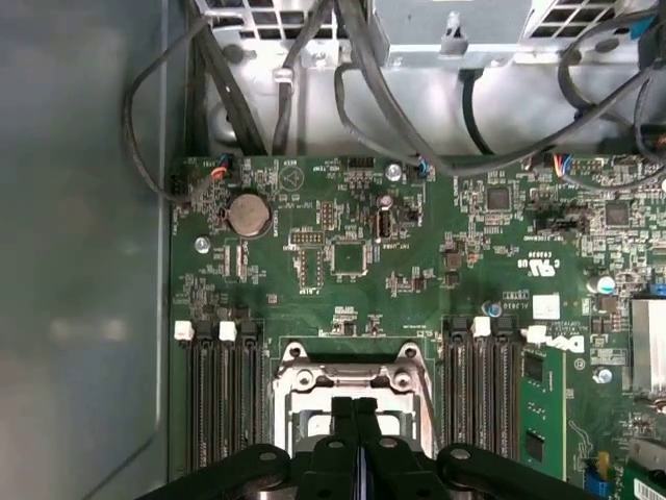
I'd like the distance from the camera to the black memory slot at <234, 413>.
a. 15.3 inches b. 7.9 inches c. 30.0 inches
b
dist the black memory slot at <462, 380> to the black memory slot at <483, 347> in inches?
0.7 inches
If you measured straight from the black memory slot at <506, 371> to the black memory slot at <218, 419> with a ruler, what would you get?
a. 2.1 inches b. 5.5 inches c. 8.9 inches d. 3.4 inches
b
